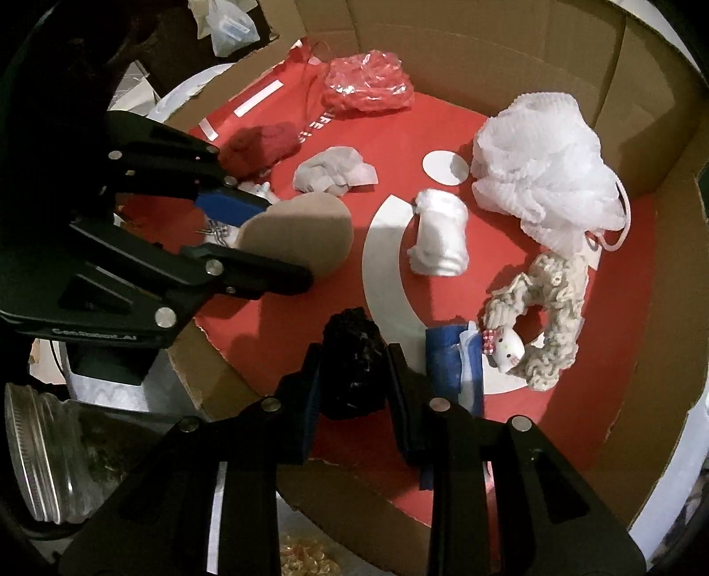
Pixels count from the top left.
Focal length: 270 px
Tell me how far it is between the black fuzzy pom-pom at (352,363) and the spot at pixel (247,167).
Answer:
15.8 centimeters.
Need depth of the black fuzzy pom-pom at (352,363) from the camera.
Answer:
10.0 centimeters.
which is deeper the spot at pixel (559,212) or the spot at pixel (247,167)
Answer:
The spot at pixel (247,167).
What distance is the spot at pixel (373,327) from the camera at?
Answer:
11.3 centimeters.
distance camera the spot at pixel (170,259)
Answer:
8.0 centimeters.
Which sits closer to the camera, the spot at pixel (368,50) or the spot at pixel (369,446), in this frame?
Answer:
The spot at pixel (369,446).
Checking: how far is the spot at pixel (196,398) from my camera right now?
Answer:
10.1 centimeters.
